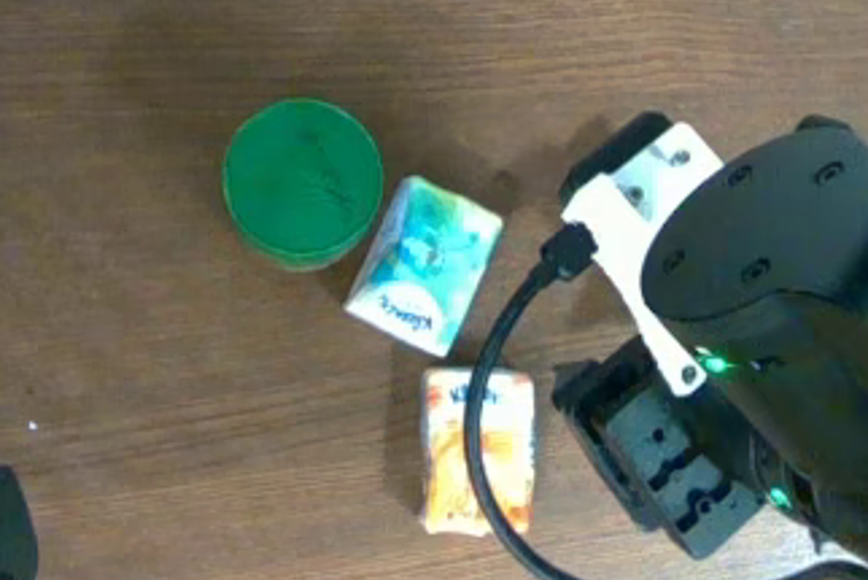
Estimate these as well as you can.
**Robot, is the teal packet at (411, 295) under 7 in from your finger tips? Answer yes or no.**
No.

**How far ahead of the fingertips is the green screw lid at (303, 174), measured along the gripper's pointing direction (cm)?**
25.9 cm along the approach axis.

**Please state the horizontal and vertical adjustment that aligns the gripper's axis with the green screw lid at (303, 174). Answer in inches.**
Go 2.8 in left and 3.0 in down.

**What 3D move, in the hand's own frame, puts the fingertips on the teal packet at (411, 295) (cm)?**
Go 2.9 cm left, 14.9 cm down and 28.1 cm forward.

